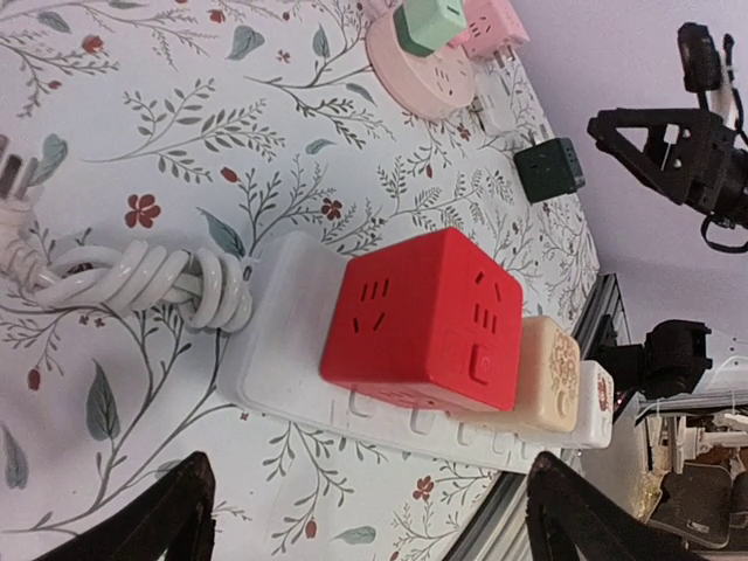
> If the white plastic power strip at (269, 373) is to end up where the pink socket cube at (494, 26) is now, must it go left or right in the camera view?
Right
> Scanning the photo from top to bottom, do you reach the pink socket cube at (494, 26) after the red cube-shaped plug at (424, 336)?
No
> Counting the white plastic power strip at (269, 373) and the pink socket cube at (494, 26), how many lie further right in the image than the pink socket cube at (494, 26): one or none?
None
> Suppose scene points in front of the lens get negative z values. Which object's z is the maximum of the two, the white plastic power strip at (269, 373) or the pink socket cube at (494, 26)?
The white plastic power strip
